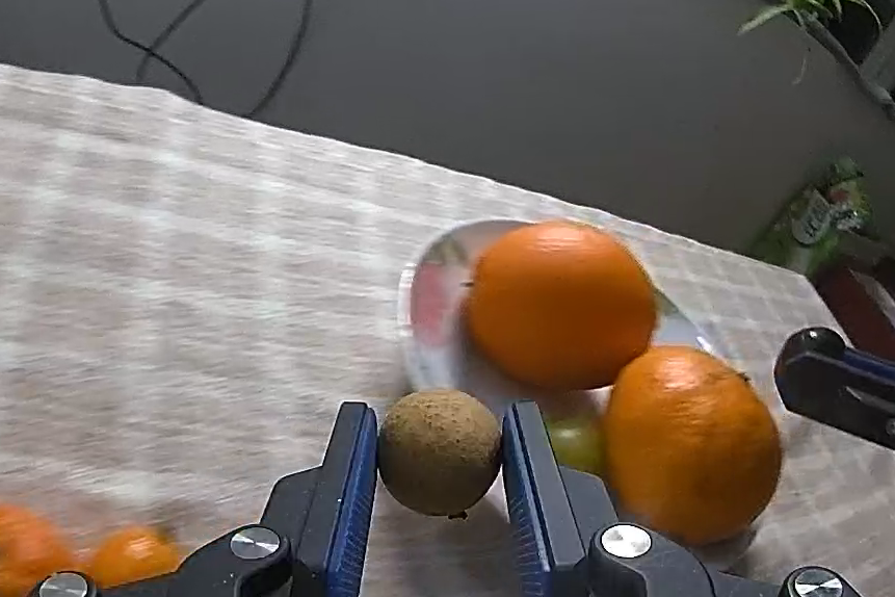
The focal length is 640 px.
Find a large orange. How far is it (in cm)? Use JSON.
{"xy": [558, 304], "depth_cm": 22.8}
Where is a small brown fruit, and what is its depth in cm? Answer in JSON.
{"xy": [438, 445], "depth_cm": 11.5}
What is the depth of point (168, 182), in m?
0.26
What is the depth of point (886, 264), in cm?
102.7
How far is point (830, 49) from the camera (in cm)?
73.5
